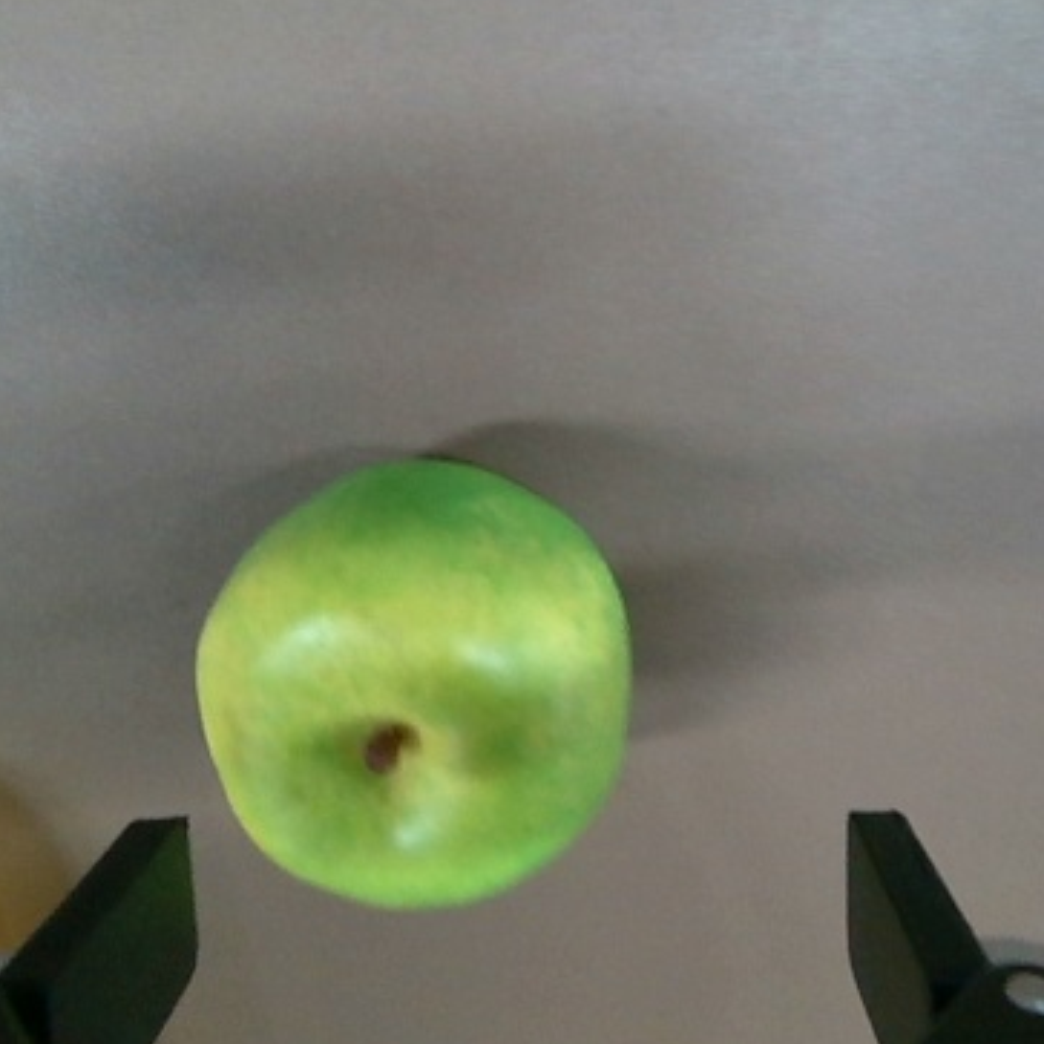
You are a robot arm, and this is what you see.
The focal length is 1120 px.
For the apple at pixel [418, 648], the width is 77 mm.
